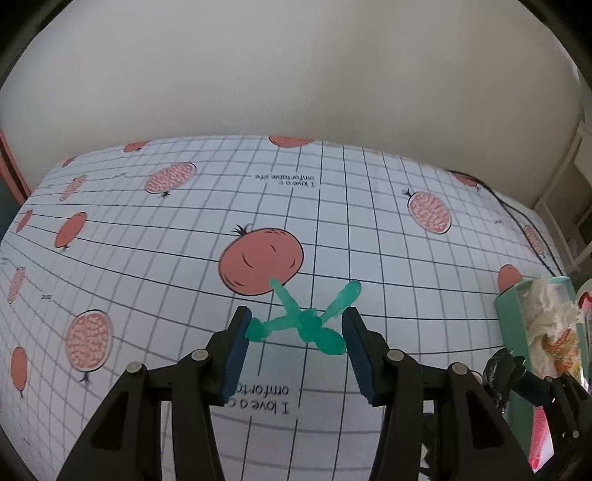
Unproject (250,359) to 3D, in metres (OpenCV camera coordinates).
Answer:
(-0.029, 0.069, 0.139)

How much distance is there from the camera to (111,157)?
290 millimetres

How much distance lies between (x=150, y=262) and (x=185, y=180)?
0.381ft

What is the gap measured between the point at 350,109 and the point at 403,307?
12.75 inches

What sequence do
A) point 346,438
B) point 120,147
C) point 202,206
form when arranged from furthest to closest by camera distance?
point 120,147 → point 202,206 → point 346,438

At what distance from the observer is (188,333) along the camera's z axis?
0.476 ft

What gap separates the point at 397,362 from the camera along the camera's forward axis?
7.2 centimetres

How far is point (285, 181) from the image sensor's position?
24.0 cm

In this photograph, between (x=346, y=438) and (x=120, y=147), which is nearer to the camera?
(x=346, y=438)

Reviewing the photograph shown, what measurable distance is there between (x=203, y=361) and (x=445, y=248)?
0.762 feet

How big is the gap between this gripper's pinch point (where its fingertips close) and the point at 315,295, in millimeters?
40

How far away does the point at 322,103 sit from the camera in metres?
0.32

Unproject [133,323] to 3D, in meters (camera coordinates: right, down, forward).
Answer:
(-0.130, 0.055, 0.144)

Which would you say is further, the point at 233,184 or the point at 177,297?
the point at 233,184

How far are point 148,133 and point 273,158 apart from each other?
34.8 centimetres

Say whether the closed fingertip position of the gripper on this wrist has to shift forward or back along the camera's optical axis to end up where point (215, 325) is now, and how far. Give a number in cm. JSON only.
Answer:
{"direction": "forward", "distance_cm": 2.0}

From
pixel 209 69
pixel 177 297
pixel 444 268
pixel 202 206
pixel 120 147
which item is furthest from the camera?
pixel 120 147

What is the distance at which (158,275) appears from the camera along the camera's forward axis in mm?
170

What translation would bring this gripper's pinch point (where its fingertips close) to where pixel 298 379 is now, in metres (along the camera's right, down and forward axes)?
(0.002, 0.046, 0.002)

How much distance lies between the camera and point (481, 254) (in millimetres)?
197

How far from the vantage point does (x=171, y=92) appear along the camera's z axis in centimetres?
30.2

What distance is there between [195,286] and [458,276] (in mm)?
238

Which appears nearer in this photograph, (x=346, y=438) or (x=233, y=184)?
(x=346, y=438)

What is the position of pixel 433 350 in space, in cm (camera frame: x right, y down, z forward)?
(10.8, 7.4, 14.2)

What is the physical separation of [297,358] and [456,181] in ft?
1.10

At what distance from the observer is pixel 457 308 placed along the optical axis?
162 mm

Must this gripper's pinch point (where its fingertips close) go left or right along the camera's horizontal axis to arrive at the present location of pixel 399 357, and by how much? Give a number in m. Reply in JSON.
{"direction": "right", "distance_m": 0.040}
